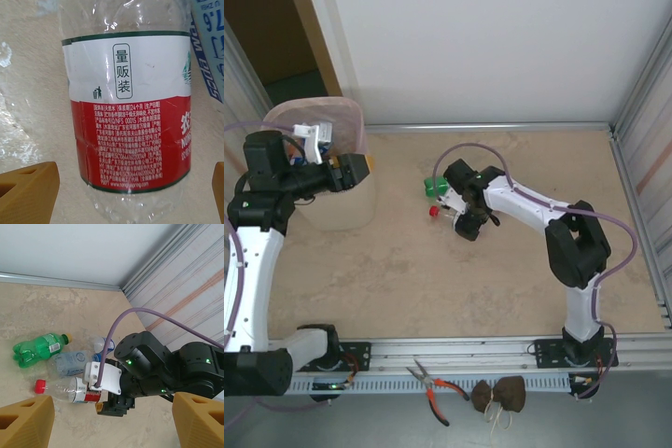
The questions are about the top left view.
Input: which way in the cam pic up or down so the jaws face the red-labelled bottle at (125, 130)
a: down b: up
Output: b
Input: distance camera the red-labelled bottle at (125, 130)
a: 5.0in b: 12.1in c: 3.2in d: 7.8in
Output: c
